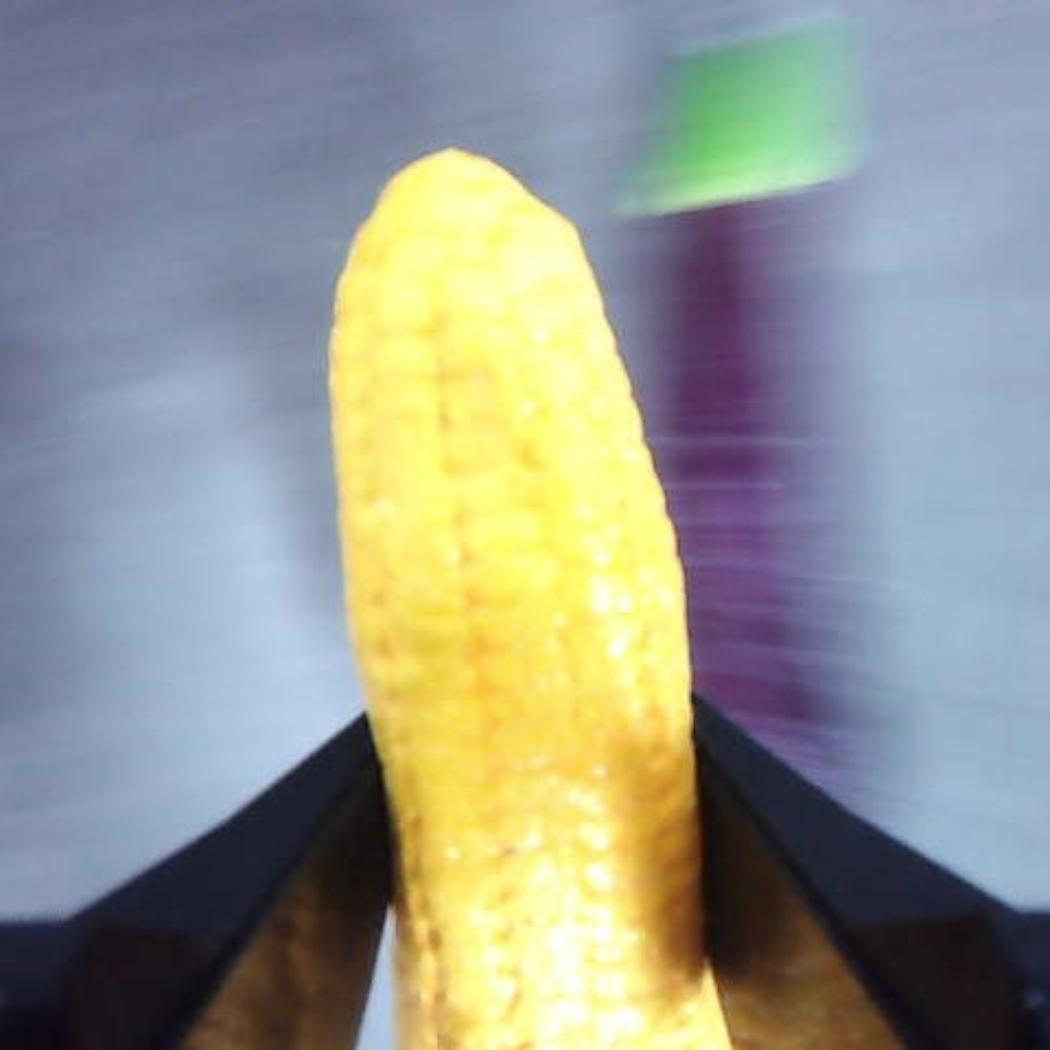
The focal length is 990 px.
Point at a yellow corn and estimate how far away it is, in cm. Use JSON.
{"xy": [519, 635], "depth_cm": 9.9}
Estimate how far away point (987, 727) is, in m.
0.261
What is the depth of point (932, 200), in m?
0.226
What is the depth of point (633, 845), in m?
0.104
